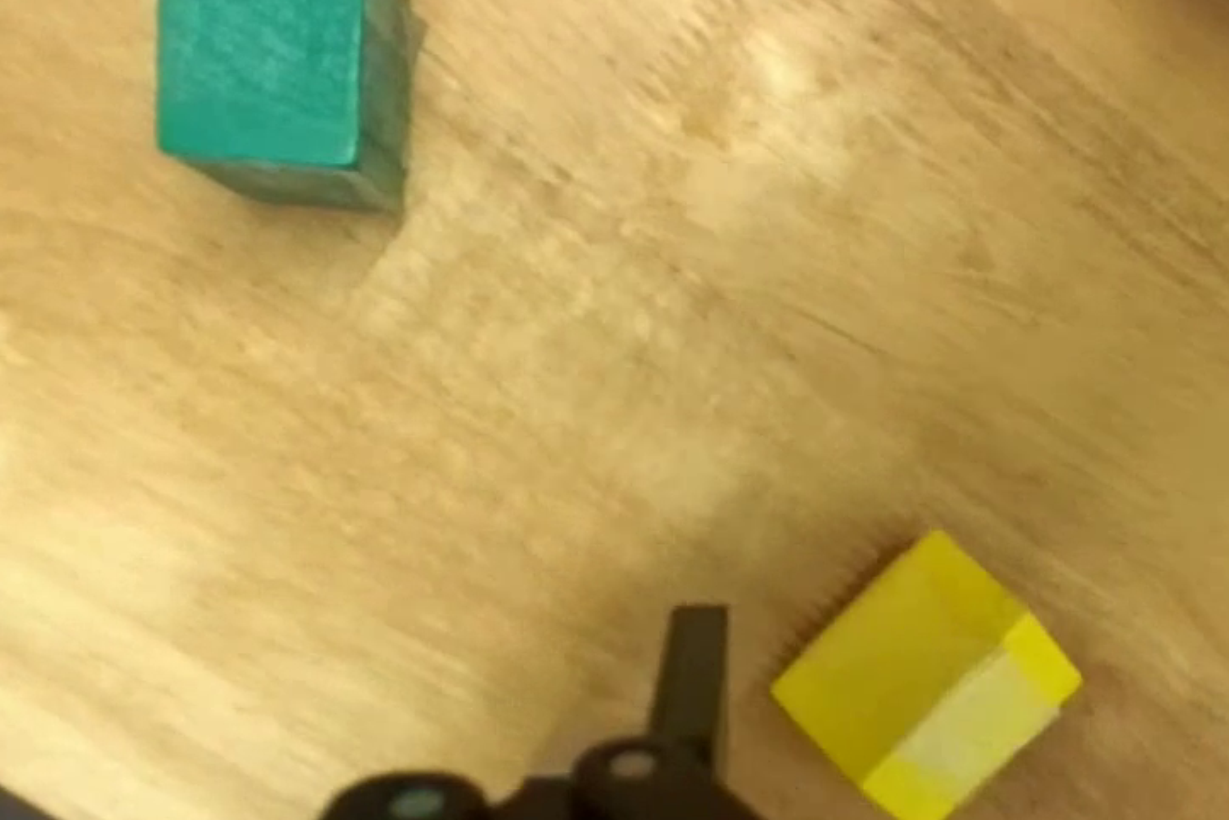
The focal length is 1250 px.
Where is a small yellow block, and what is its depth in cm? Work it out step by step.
Location: (935, 679)
Edge pixels: (839, 768), (1016, 601)
Apparent span = sqrt((1016 - 839)**2 + (768 - 601)**2) = 243 px
Real span ~ 4.1 cm
Depth = focal length * real span / apparent span = 1250 * 4.1 / 243 = 21.1 cm
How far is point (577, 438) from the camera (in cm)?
23.0
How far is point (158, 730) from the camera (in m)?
0.228
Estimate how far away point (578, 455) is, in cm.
23.0
